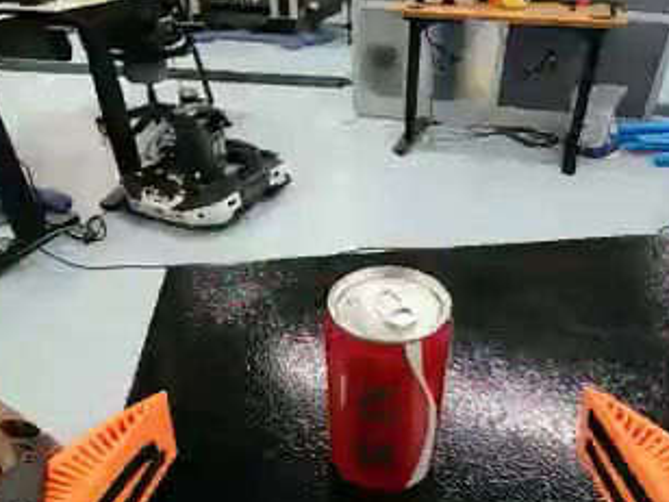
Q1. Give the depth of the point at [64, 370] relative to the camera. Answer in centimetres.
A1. 148

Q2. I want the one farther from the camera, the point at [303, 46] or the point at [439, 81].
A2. point at [303, 46]

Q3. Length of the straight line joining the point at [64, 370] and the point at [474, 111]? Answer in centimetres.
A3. 249

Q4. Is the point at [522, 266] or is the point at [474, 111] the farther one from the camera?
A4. point at [474, 111]

